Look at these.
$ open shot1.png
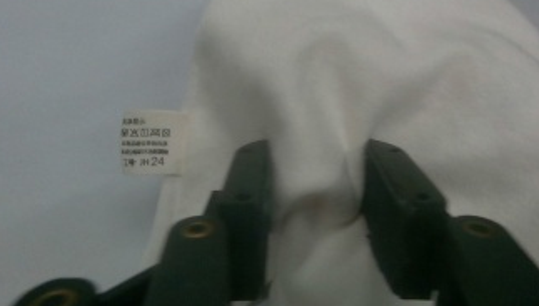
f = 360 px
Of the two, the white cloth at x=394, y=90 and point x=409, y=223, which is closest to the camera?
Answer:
point x=409, y=223
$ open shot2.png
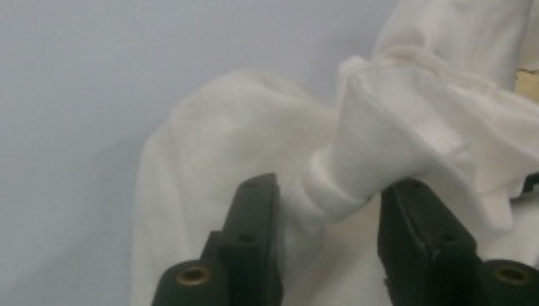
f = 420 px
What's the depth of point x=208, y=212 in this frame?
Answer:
5.1 in
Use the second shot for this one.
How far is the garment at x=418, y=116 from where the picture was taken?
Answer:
3.8 in
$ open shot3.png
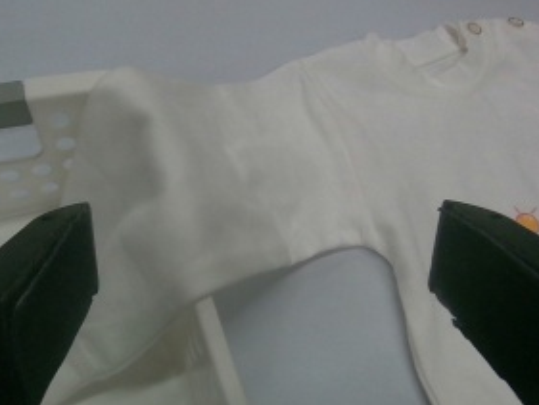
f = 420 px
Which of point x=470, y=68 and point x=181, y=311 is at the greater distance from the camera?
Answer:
point x=470, y=68
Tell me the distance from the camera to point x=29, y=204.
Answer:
7.6 in
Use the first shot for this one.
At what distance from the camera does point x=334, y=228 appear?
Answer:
4.0 in
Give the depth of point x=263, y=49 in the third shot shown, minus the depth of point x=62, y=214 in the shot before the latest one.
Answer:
5.5 in
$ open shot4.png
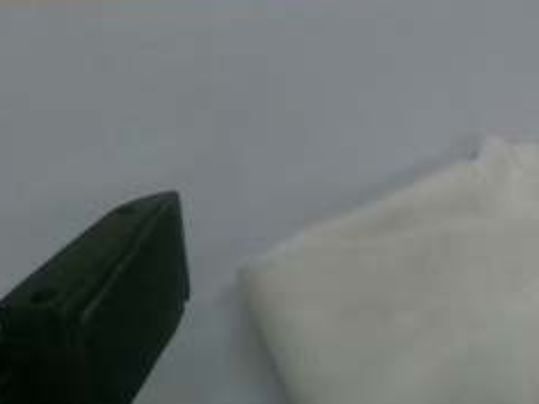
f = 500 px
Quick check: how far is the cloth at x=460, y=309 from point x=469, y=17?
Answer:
5.4 in
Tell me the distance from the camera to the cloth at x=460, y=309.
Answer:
4.9 in
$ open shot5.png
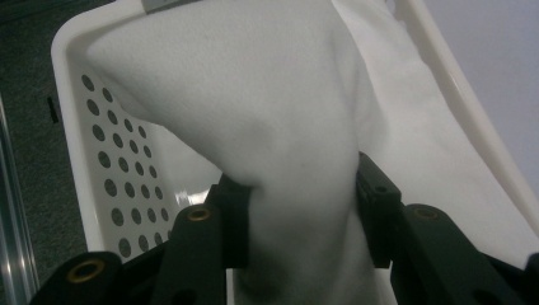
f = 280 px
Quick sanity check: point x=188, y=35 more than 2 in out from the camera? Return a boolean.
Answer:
true
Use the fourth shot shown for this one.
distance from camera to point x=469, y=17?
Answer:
7.8 in
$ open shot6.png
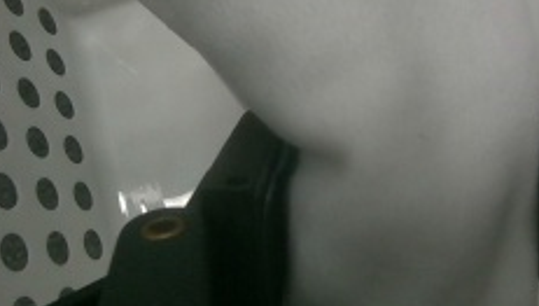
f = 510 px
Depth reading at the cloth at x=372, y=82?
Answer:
2.9 in
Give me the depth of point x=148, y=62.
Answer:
6.8 in
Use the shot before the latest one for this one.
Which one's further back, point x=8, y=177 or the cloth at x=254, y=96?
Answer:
point x=8, y=177
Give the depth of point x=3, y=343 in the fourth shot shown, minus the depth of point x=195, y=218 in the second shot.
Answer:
-2.6 in
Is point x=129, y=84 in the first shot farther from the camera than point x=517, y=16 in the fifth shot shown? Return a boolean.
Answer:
false
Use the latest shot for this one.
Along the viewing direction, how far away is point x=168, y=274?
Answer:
2.6 in
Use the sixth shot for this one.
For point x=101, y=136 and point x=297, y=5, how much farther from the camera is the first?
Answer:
3.8 in
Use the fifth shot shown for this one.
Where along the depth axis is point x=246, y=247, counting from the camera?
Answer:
3.2 in
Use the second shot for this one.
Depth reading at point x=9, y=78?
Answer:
7.7 in
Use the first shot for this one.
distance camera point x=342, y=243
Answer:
4.0 in
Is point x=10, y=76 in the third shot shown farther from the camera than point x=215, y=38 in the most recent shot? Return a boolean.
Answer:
true
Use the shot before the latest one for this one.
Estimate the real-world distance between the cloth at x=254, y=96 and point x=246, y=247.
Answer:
1.7 in
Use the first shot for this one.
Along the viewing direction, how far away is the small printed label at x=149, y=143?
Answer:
4.9 in
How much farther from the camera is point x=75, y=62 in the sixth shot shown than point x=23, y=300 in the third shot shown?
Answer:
4.4 in
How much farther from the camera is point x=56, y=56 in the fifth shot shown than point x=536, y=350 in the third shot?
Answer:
2.2 in
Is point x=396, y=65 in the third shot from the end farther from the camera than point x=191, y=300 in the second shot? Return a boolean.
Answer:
true
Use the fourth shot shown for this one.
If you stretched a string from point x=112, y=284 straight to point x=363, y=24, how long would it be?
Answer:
6.1 in
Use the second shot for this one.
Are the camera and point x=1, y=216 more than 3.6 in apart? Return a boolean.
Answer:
true
